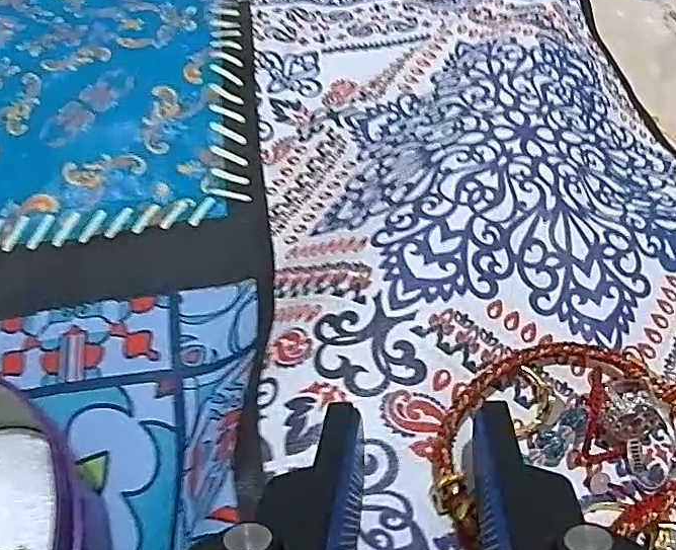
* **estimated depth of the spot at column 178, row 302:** 18.9 cm
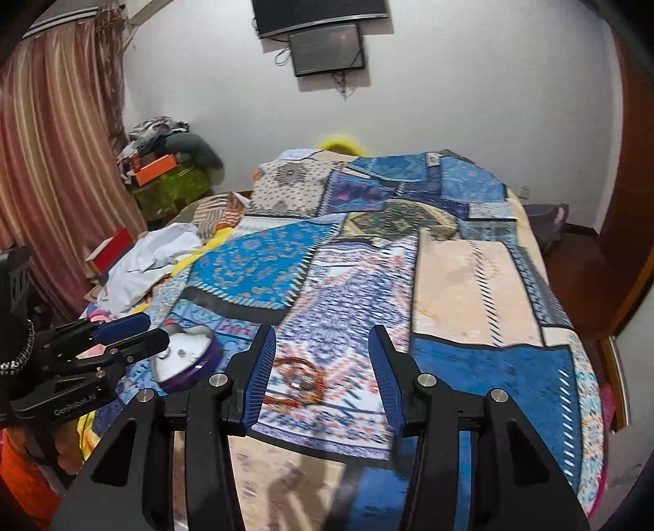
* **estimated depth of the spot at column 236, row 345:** 30.0 cm
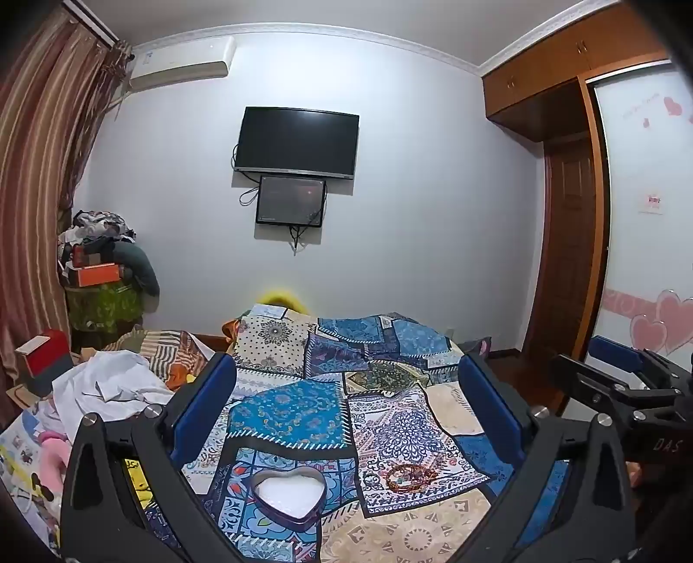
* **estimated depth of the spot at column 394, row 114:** 157.1 cm
